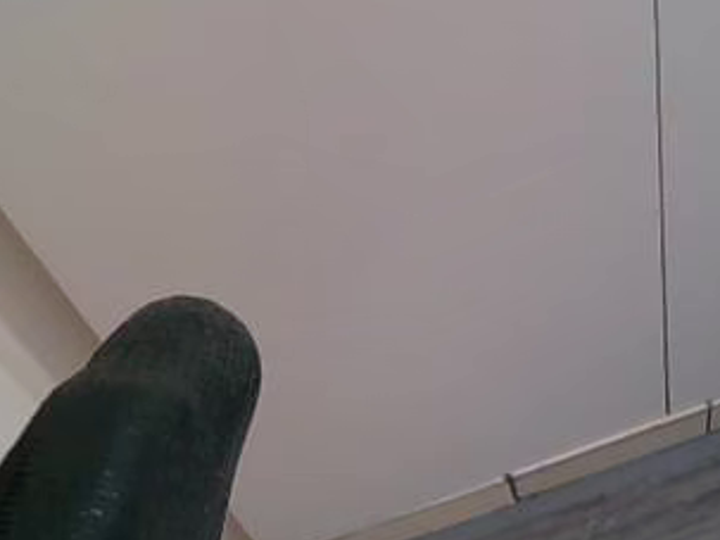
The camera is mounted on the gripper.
Operator: camera to point (569, 29) distance pls
In cm, please. A rough figure will do. Write numbers in words.
Robot: Fifty-five centimetres.
Operator: does point (302, 120) exceed 40 centimetres in distance from the camera
Return a boolean.
Robot: True
Operator: what is distance of point (160, 48) to the camera
In cm, please. A rough figure will do. Write numbers in words.
Robot: Fifty centimetres.
Operator: For point (704, 429) and point (440, 79), which is farther from the camera?
Robot: Point (704, 429).
Operator: Tell me how far it is between point (302, 120) and point (695, 507). In cm, please. A rough figure will do. Write numbers in words.
Robot: Fifty-eight centimetres.
Operator: Which sits further from the lens, point (98, 534) or point (695, 507)?
Robot: Point (695, 507).
Operator: distance between point (98, 534) and point (440, 79)? In cm, please. A rough figure will do. Write numbers in words.
Robot: Fifty-one centimetres.
